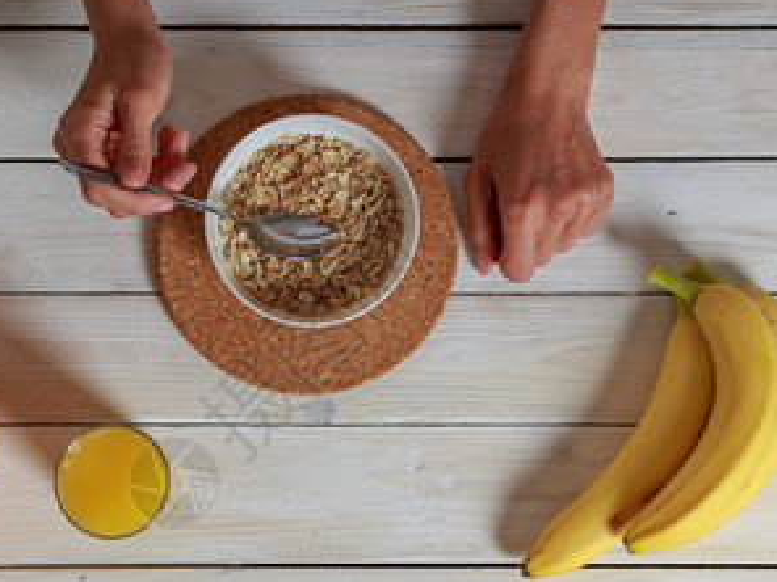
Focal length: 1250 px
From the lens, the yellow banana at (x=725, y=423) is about 70.4 cm away.
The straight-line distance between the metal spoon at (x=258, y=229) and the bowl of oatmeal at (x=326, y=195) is 4.6 cm.
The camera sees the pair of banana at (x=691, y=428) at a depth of 73.9 cm.
